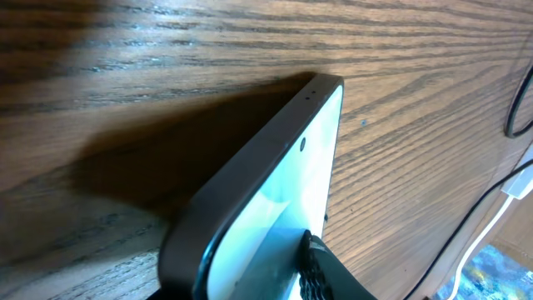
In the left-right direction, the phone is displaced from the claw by 7 mm to the left.
